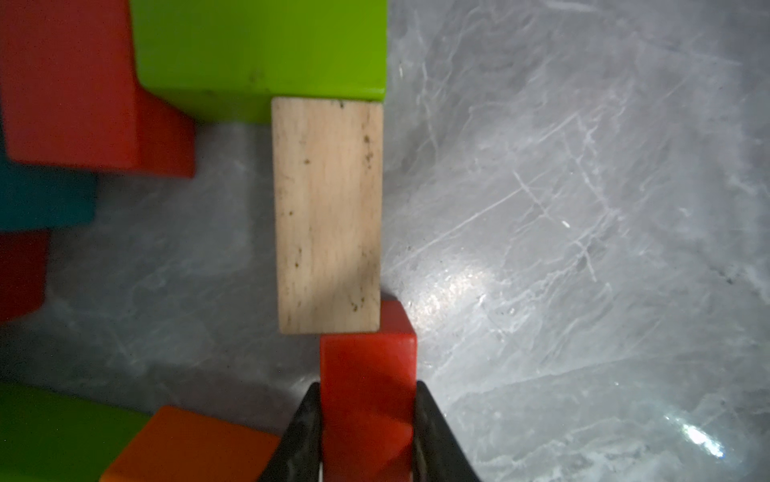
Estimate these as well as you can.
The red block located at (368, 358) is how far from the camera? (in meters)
It's about 0.079 m away.
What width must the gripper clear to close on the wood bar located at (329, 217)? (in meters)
I'd put it at 0.029 m.
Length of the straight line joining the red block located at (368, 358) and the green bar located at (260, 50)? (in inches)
They're about 3.2 in apart.
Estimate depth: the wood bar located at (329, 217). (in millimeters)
Estimated at 73 mm.
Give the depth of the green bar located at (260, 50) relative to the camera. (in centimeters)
Depth: 6.6 cm.
